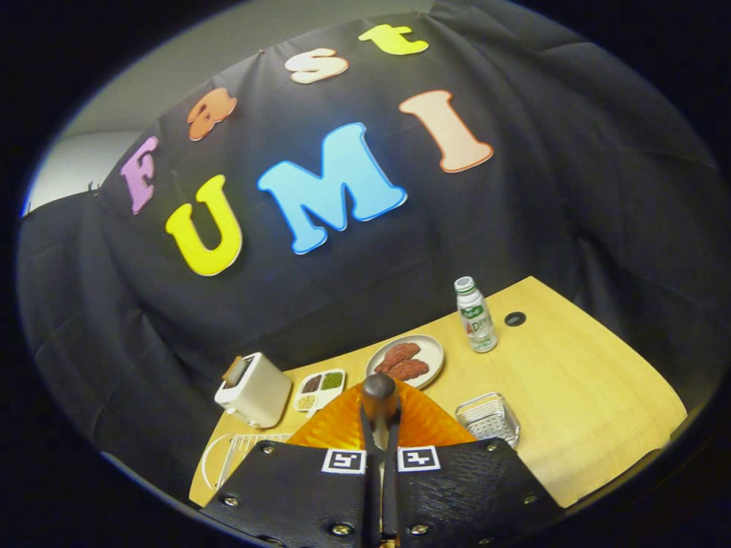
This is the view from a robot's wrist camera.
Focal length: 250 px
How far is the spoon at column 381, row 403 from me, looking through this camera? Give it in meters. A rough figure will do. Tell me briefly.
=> Approximately 0.09m.
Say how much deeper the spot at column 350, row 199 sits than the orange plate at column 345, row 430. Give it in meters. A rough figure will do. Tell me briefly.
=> My estimate is 0.55m.
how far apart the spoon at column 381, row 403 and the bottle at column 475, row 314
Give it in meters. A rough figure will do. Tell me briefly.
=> About 0.39m.
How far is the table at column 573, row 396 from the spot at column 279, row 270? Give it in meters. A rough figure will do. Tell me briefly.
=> Close to 0.78m.
